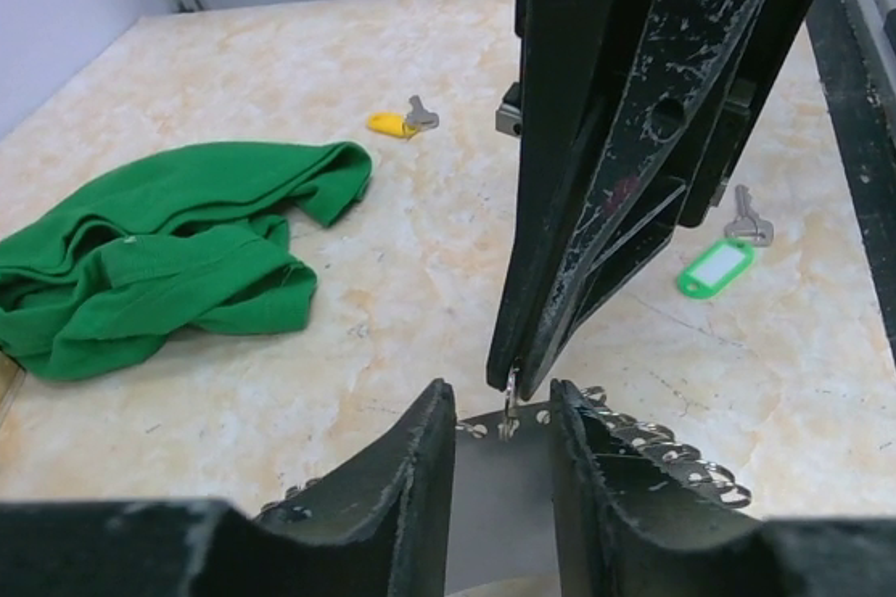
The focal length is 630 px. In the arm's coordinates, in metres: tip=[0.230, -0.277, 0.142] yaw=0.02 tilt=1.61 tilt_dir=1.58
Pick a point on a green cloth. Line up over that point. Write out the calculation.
Green cloth: at (174, 242)
Spot straight below the gripper: (578, 587)
Error right in the image ≈ -0.193 m
Error up in the image ≈ 0.165 m
Image right, in the arm's axes = (cos(yaw), sin(yaw)) = (cos(0.02), sin(0.02)) = (1.000, 0.020)
Image up, in the arm's axes = (-sin(yaw), cos(yaw)) = (-0.020, 1.000)
Move = error right × image right + error up × image up = -0.193 × (1.000, 0.020) + 0.165 × (-0.020, 1.000) = (-0.196, 0.161) m
New position = tip + move = (0.230, -0.277) + (-0.196, 0.161) = (0.034, -0.116) m
Length of the move = √((-0.196)² + 0.161²) = 0.254 m
Lined up before the move (within 0.02 m)? 0.254 ≥ 0.02, so no
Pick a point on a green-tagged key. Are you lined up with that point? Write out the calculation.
Green-tagged key: at (713, 271)
Spot straight below the gripper: (578, 587)
Error right in the image ≈ 0.084 m
Error up in the image ≈ 0.158 m
Image right, in the arm's axes = (cos(yaw), sin(yaw)) = (cos(0.02), sin(0.02)) = (1.000, 0.020)
Image up, in the arm's axes = (-sin(yaw), cos(yaw)) = (-0.020, 1.000)
Move = error right × image right + error up × image up = 0.084 × (1.000, 0.020) + 0.158 × (-0.020, 1.000) = (0.081, 0.160) m
New position = tip + move = (0.230, -0.277) + (0.081, 0.160) = (0.311, -0.117) m
Length of the move = √(0.081² + 0.160²) = 0.179 m
Lined up (within 0.02 m)? 0.179 ≥ 0.02, so no
